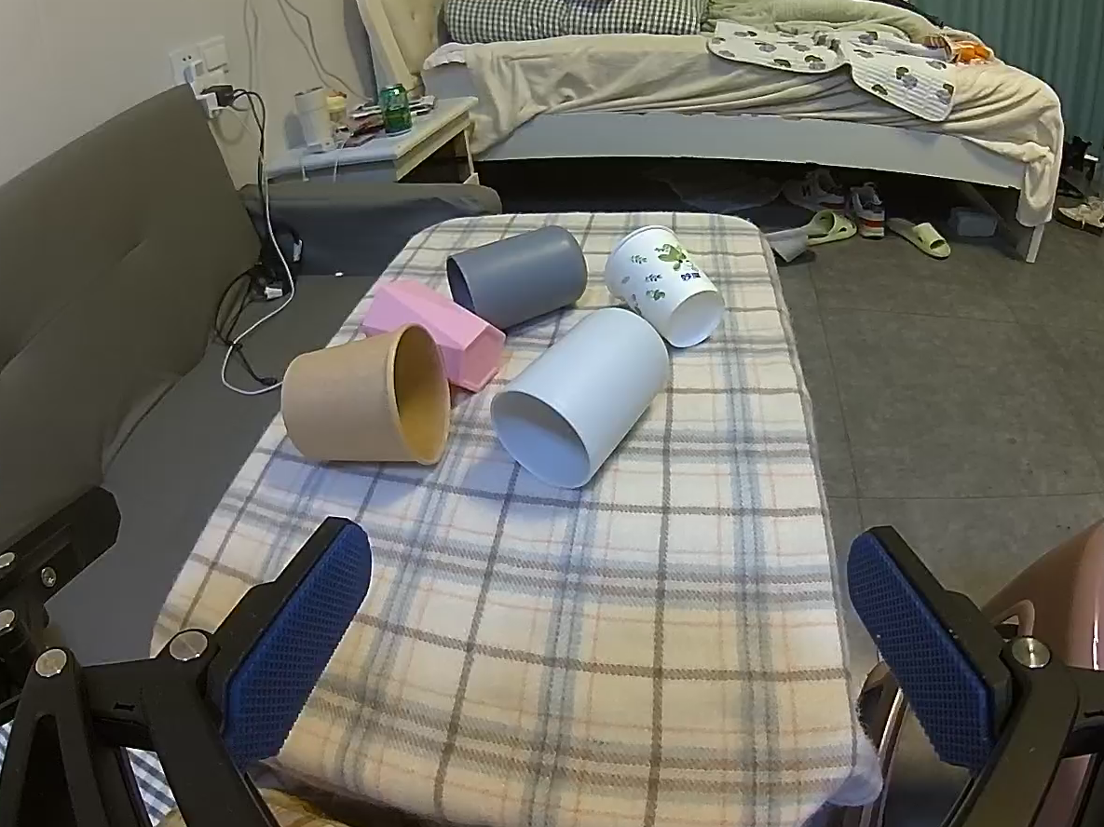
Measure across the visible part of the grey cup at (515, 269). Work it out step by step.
True size ≈ 7.1 cm
Edges: (505, 238), (533, 322)
Size in pixels = √((533 - 505)² + (322 - 238)²) = 89 px
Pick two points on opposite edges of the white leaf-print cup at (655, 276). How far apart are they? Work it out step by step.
True size ≈ 10.1 cm
Edges: (620, 241), (712, 333)
Size in pixels = √((712 - 620)² + (333 - 241)²) = 130 px
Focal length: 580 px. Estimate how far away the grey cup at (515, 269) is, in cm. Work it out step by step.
Depth = focal length · true size / size in pixels = 580 · 7.1 / 89 = 46.3 cm
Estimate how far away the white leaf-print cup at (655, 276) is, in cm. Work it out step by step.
Depth = focal length · true size / size in pixels = 580 · 10.1 / 130 = 45.1 cm
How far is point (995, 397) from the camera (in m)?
1.070
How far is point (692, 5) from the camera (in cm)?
153.1
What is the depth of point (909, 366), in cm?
117.1
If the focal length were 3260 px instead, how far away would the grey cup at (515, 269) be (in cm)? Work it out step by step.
Depth = focal length · true size / size in pixels = 3260 · 7.1 / 89 = 260.1 cm
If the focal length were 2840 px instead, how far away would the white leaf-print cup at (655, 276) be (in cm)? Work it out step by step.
Depth = focal length · true size / size in pixels = 2840 · 10.1 / 130 = 220.6 cm
